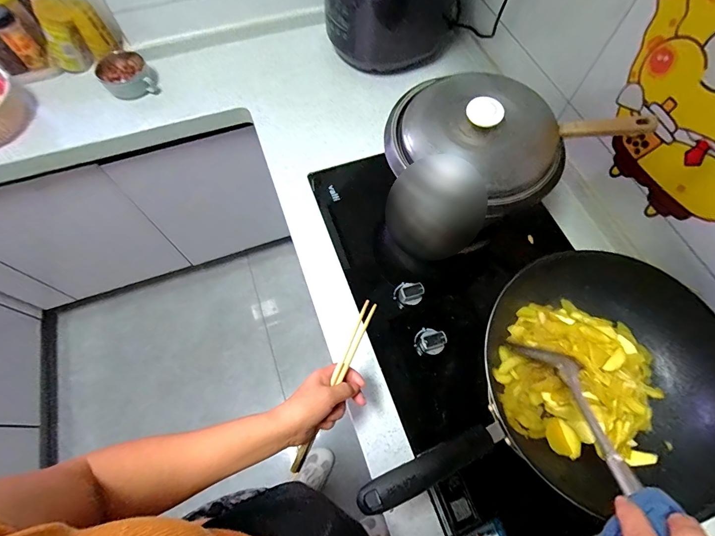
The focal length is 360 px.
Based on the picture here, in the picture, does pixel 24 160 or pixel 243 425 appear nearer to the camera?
pixel 243 425

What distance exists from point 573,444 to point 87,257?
4.606 feet

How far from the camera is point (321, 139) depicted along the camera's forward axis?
0.85m

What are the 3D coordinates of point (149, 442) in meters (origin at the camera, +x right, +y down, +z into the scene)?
(-0.217, 0.183, 0.381)

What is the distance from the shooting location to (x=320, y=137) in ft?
2.79

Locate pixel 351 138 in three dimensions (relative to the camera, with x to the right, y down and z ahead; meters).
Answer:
(-0.015, -0.301, 0.846)

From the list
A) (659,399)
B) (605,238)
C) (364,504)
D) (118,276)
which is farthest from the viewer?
(118,276)

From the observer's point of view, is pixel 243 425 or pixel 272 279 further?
pixel 272 279

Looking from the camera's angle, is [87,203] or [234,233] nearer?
[87,203]

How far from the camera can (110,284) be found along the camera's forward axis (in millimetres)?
1337

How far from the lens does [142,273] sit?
1376 mm

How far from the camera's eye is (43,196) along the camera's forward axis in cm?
93.3

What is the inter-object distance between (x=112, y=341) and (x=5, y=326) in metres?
0.32

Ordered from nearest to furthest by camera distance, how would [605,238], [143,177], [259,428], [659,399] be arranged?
[259,428], [659,399], [605,238], [143,177]

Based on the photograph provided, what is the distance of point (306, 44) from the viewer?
38.24 inches

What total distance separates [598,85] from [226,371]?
4.620 ft

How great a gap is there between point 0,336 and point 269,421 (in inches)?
51.36

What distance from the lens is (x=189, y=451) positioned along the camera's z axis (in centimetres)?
38.5

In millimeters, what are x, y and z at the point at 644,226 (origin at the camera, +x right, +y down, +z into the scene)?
(523, -76, 660)

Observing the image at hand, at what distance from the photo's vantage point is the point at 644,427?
19.34 inches

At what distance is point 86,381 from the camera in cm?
137.2

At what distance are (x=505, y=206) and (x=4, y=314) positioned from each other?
1498 mm

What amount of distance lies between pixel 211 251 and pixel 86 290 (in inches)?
17.33
